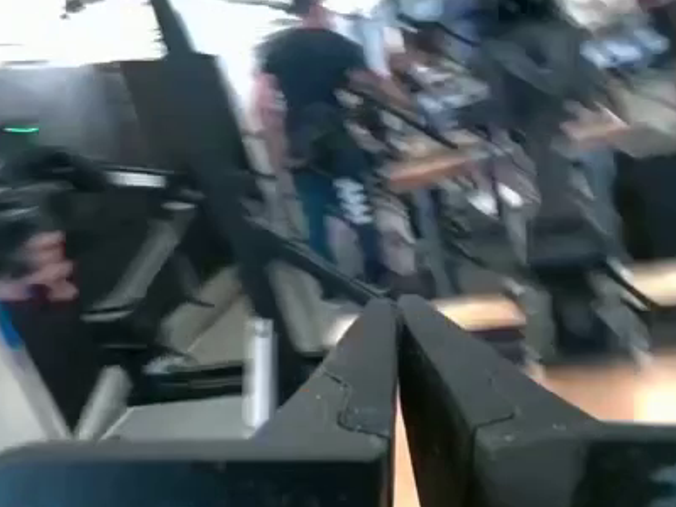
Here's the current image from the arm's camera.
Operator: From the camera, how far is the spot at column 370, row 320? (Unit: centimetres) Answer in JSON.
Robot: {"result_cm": 9.5}
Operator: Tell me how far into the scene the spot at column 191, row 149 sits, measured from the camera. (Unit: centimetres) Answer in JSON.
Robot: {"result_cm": 65.6}
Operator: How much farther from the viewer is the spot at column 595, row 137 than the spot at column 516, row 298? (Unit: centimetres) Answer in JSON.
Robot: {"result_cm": 96.6}
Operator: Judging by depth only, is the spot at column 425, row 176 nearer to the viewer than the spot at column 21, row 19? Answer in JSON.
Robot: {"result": true}
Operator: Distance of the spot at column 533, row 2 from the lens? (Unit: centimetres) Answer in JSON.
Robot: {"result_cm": 39.7}
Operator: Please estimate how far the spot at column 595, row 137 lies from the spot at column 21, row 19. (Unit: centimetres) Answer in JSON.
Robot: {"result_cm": 325.8}
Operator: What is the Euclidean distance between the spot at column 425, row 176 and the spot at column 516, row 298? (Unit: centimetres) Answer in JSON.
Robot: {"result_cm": 117.5}
